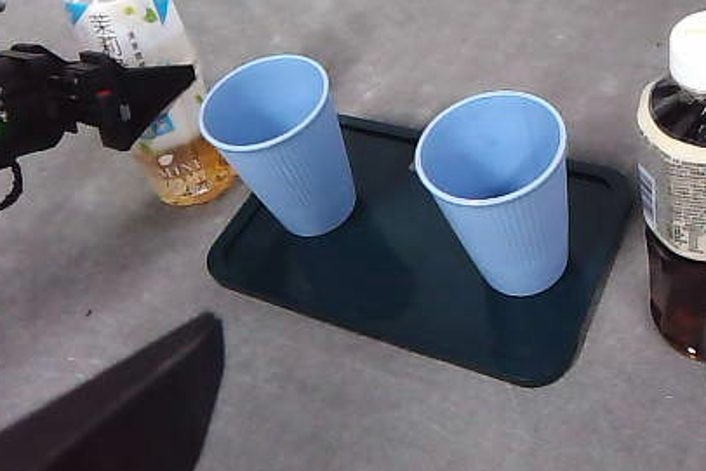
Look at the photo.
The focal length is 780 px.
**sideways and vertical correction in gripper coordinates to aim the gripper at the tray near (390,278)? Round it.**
left 0.05 m, down 0.19 m

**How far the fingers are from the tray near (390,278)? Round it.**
0.38 m

